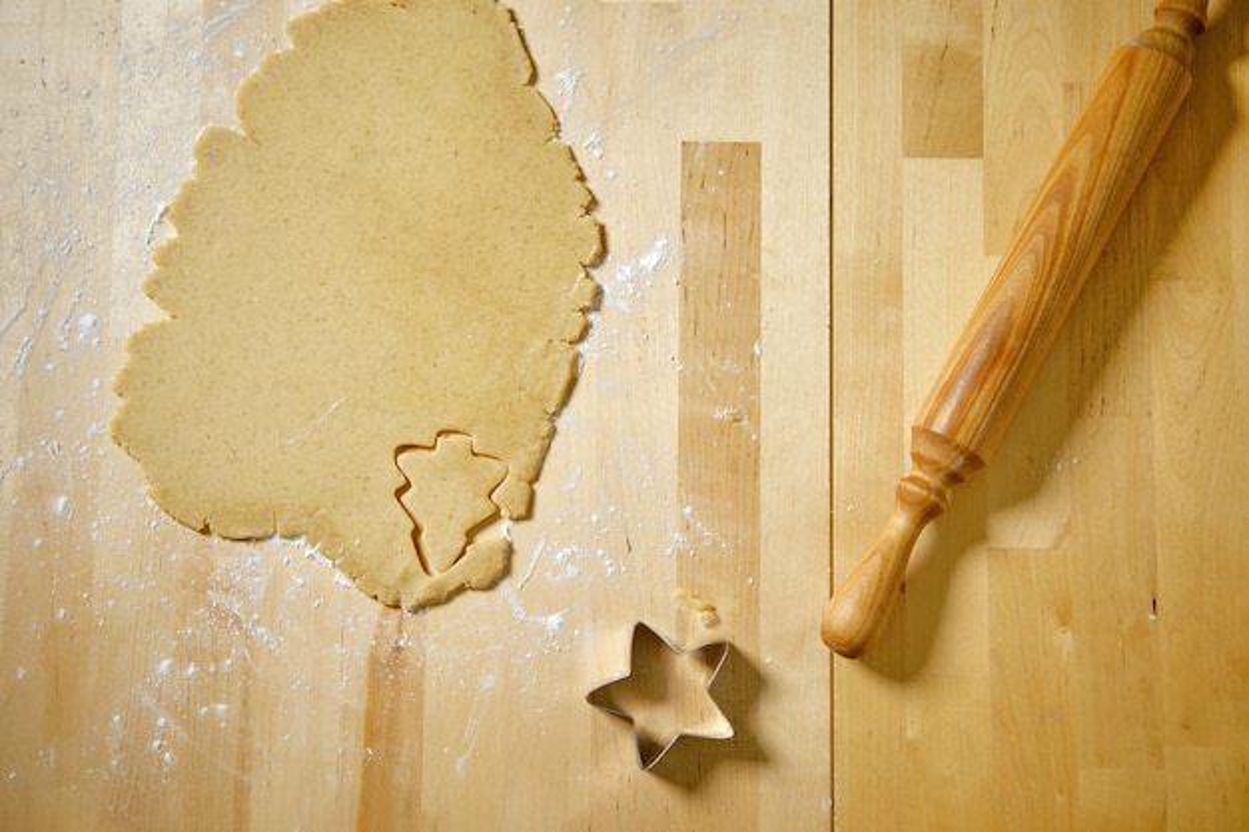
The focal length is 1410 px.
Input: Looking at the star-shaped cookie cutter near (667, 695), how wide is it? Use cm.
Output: Approx. 6.0 cm
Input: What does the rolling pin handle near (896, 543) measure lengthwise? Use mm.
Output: Approx. 111 mm
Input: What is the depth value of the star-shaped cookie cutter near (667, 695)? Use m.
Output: Approx. 0.682 m
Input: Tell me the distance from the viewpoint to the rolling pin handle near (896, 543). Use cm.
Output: Approx. 65.6 cm
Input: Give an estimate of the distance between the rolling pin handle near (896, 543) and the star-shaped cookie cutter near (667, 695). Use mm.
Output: Approx. 133 mm
